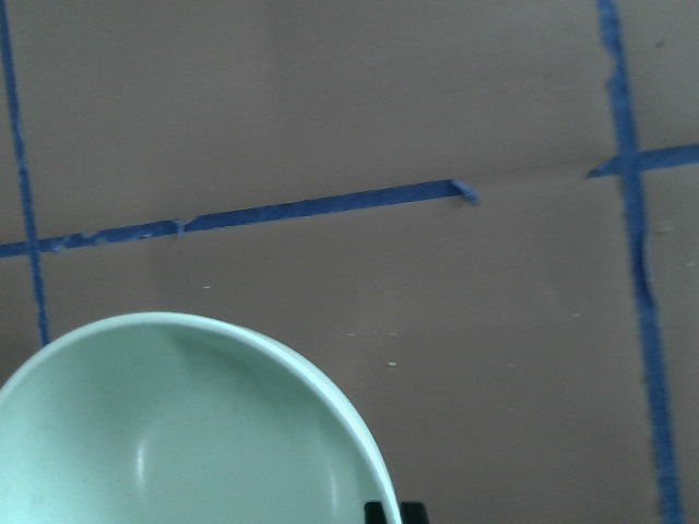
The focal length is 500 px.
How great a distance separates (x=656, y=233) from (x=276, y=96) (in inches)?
8.93

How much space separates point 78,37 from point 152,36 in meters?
0.061

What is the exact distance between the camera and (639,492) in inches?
10.47

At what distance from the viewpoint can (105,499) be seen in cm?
19.2

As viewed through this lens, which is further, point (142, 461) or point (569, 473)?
point (569, 473)

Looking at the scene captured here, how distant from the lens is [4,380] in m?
0.386

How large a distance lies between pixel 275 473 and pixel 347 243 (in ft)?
0.480

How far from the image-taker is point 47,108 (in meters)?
0.360

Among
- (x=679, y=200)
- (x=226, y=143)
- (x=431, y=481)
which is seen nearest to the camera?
(x=679, y=200)

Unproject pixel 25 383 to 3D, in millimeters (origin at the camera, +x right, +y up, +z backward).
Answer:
(-118, -45, -183)

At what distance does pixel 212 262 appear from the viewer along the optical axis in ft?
1.081

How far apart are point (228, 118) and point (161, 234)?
90 millimetres

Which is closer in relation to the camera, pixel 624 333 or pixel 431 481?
pixel 624 333

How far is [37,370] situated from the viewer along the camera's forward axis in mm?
183

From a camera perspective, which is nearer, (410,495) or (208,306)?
(410,495)

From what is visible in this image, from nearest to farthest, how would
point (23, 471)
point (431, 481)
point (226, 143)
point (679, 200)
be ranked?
point (23, 471) → point (679, 200) → point (431, 481) → point (226, 143)

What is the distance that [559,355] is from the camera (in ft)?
0.898

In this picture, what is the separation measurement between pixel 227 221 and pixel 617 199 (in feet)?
0.744

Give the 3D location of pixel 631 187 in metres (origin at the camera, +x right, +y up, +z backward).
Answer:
(0.145, 0.038, -0.261)

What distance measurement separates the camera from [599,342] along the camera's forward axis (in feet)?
0.880

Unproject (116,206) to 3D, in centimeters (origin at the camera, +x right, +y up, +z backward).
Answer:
(-16.1, 3.7, -34.8)

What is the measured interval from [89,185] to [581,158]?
317mm

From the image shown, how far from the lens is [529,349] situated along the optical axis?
278mm
